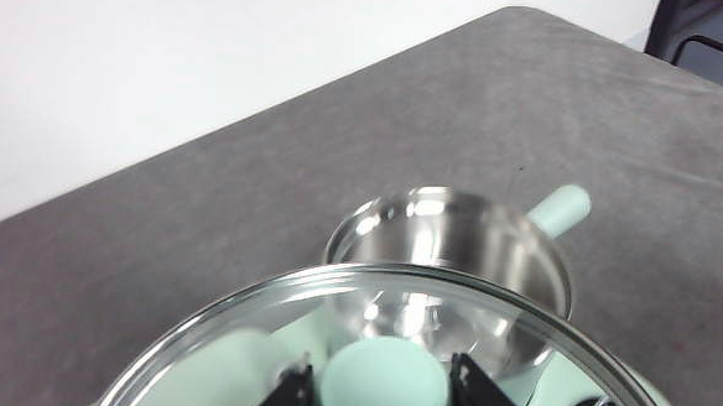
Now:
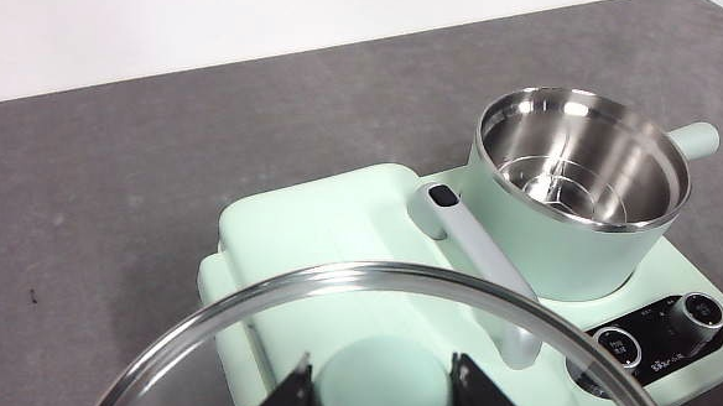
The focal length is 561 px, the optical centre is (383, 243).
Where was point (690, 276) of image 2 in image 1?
hidden
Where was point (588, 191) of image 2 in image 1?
hidden
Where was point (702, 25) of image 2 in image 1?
[543, 40]
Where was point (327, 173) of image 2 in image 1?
[173, 326]
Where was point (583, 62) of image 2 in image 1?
[436, 110]
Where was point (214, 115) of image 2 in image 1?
[21, 283]
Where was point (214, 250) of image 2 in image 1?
out of view
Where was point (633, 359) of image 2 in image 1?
out of view
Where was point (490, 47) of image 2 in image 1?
[337, 115]
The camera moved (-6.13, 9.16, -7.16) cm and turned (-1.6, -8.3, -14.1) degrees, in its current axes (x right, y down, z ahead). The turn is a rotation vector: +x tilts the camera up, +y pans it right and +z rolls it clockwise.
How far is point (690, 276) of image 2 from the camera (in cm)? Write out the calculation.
Same point in image 1: hidden, so can't triangulate
Depth by eye ≈ 45.6 cm
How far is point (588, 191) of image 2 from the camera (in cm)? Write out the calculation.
Same point in image 1: hidden, so can't triangulate
Depth by eye ≈ 48.2 cm
